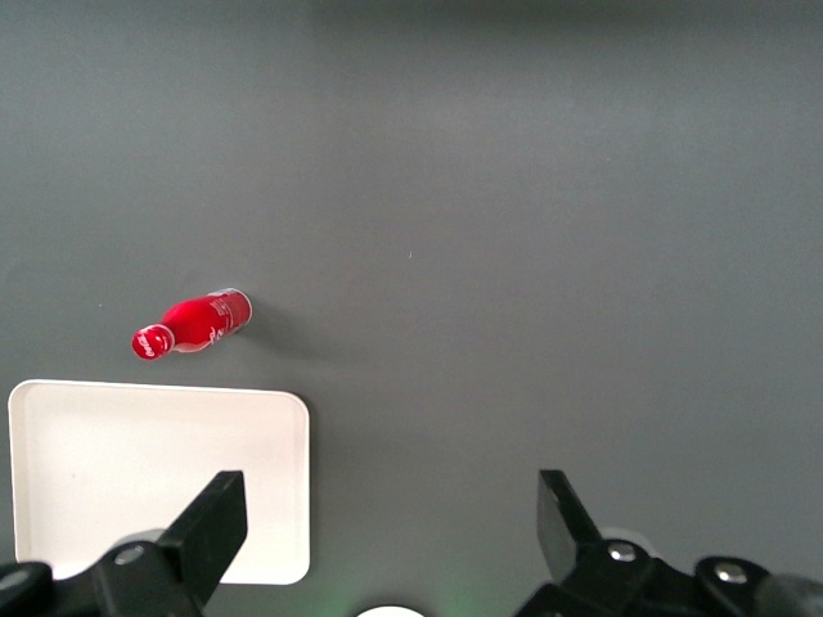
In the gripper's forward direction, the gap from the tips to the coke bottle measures 32.1 cm.
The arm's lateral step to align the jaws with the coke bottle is 20.8 cm left.
